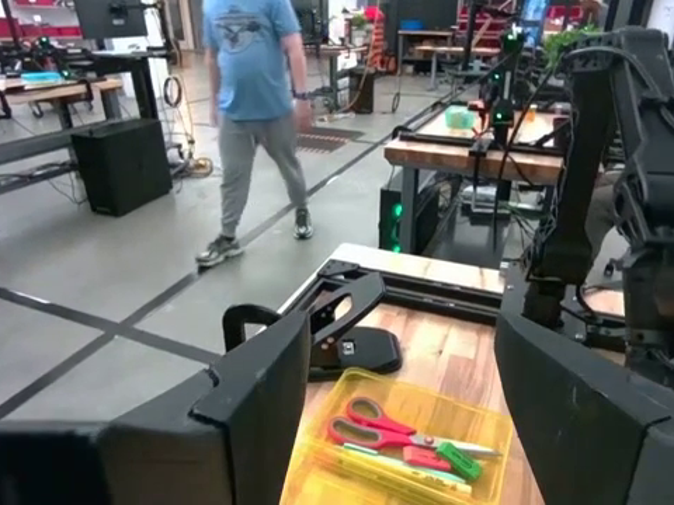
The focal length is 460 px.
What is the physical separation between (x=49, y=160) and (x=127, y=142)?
1008 mm

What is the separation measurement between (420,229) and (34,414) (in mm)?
1767

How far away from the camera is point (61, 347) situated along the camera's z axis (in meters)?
2.108

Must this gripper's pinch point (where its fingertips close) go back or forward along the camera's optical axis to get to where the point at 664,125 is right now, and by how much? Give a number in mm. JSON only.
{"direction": "forward", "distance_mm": 284}

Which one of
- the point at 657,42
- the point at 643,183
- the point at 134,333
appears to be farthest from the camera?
the point at 134,333

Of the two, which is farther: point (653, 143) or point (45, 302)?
point (45, 302)

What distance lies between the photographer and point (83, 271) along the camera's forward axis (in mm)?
2724

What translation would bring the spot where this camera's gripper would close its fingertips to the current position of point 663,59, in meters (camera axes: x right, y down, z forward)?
(0.310, -0.214, 0.323)

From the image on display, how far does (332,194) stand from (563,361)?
12.094 feet

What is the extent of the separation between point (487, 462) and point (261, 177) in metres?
3.863

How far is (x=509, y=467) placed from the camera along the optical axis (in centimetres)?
48.3

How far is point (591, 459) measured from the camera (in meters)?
0.068

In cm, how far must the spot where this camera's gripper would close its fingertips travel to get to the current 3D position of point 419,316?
65.0

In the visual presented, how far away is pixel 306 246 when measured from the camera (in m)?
2.949

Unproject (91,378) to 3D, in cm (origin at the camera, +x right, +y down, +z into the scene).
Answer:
(-100.0, 51.5, 192.1)

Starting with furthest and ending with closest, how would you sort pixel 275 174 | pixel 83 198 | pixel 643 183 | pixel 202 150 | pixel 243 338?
pixel 202 150 → pixel 275 174 → pixel 83 198 → pixel 243 338 → pixel 643 183

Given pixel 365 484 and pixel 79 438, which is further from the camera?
pixel 365 484

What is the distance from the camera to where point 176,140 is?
429.5cm

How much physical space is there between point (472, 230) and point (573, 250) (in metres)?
2.205

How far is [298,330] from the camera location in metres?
0.093

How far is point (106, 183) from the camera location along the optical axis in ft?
10.827

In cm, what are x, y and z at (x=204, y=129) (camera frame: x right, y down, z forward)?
(-150.7, -140.6, 532.3)

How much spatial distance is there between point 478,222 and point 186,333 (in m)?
1.748

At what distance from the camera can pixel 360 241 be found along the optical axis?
2964mm

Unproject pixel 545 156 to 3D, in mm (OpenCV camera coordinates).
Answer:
(755, -348, 1593)

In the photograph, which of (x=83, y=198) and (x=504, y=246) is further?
(x=83, y=198)

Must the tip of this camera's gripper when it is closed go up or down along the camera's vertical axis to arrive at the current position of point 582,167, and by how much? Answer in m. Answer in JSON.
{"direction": "up", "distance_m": 0.127}
